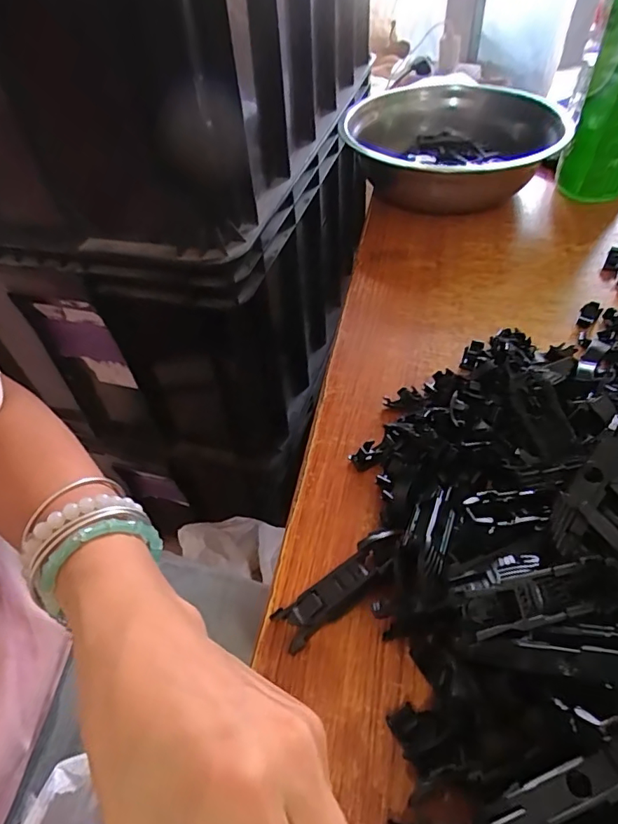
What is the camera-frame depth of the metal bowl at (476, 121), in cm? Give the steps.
Edge pixels: (363, 172), (570, 117)
True size parallel to the image plane ≈ 20.5 cm
Apparent size = sqrt((570 - 363)^2 + (172 - 117)^2) = 214 px
Focal length ≈ 510 px
Depth = focal length * true size / apparent size = 510 * 20.5 / 214 = 48.9 cm
